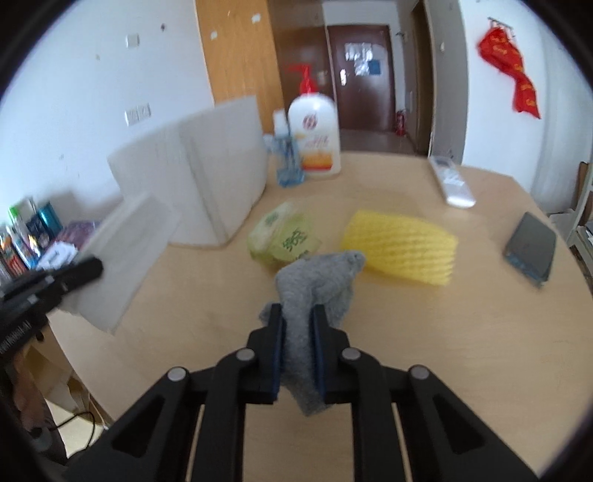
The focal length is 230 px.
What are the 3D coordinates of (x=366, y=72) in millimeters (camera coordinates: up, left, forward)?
(2951, -1140, 2723)

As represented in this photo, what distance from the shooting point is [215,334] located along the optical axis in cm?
18.4

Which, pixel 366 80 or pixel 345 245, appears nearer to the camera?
pixel 345 245

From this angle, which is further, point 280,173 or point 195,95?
point 195,95

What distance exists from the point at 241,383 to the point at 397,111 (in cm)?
419.1

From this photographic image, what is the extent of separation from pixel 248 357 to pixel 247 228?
240 mm

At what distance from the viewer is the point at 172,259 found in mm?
274

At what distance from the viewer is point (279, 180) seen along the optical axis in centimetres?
38.0

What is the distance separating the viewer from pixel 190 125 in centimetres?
17.9

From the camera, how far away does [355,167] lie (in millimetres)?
404

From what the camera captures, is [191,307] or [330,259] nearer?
[330,259]

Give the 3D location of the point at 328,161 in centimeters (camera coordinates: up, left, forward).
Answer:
(15.4, -5.3, 36.0)

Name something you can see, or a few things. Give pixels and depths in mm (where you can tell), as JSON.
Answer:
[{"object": "lotion bottle", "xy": [315, 136], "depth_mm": 333}, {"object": "grey sock", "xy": [318, 281], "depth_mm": 130}, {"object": "green plastic bag", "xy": [283, 237]}, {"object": "remote", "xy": [451, 182], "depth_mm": 296}, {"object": "yellow foam net", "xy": [400, 246]}, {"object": "phone", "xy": [530, 246]}]

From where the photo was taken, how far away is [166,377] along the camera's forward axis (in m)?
0.061

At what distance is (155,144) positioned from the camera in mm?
184

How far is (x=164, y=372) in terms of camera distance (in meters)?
0.156

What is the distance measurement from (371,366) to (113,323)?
0.182 meters

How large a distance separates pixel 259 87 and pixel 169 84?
65.5 centimetres
